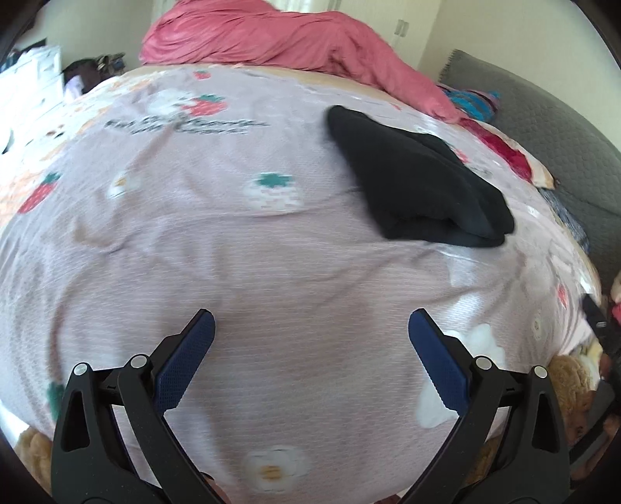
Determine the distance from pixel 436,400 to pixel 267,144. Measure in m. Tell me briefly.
Roughly 0.308 metres.
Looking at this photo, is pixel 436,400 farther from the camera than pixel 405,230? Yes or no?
No.
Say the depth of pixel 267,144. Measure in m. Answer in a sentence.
I'd estimate 0.276 metres.
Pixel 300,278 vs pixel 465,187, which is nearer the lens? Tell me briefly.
Pixel 300,278.
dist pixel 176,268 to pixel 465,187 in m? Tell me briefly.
roughly 0.255 metres
